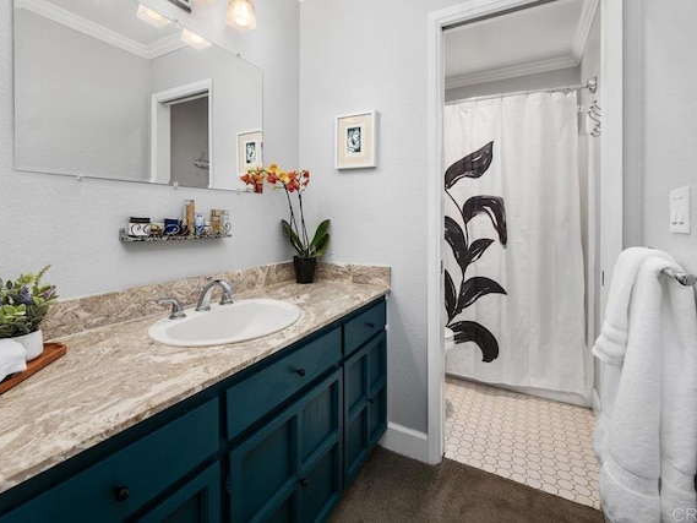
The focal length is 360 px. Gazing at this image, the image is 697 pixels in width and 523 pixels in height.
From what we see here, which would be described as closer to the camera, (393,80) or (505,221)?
(393,80)

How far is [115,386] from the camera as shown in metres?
0.74

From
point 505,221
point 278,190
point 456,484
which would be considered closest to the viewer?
point 456,484

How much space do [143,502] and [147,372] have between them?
0.25 m

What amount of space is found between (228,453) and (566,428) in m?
2.02

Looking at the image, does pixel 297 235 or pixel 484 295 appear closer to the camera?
pixel 297 235

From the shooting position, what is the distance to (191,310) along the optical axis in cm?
135

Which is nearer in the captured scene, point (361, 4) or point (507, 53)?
point (361, 4)

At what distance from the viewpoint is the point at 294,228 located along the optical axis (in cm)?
203

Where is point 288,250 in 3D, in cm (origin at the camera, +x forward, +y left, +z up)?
(202, 34, 6)

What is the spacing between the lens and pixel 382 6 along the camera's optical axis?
179cm

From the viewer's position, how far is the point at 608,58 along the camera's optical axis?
1395 mm

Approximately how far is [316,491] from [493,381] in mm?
1723

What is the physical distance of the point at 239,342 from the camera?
983mm

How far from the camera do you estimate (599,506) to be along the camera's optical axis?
1.48m

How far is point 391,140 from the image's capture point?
5.89 ft

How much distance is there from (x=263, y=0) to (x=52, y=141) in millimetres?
1312

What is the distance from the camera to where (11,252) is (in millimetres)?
962

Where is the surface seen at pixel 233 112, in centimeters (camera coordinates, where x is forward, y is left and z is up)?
(166, 54, 70)

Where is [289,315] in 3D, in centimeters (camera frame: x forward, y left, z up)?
(130, 22, -20)

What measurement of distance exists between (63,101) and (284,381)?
1.07m

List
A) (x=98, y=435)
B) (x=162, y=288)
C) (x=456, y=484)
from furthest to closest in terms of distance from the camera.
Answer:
(x=456, y=484) → (x=162, y=288) → (x=98, y=435)

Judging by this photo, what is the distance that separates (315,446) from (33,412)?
2.69 feet
